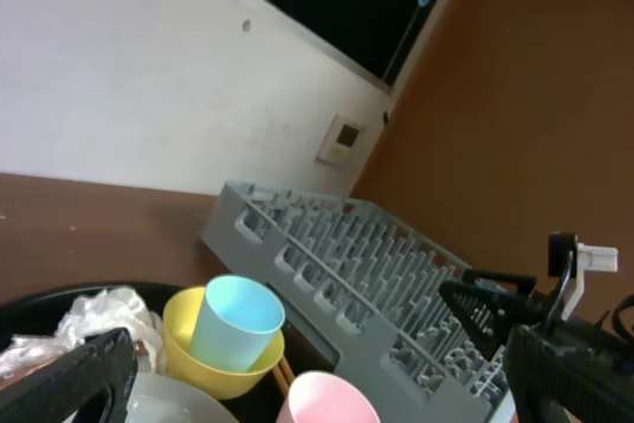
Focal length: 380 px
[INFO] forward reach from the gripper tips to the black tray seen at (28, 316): 18.5 cm.
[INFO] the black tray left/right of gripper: Left.
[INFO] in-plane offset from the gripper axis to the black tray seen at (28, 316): Left 25.7 cm and down 15.6 cm.
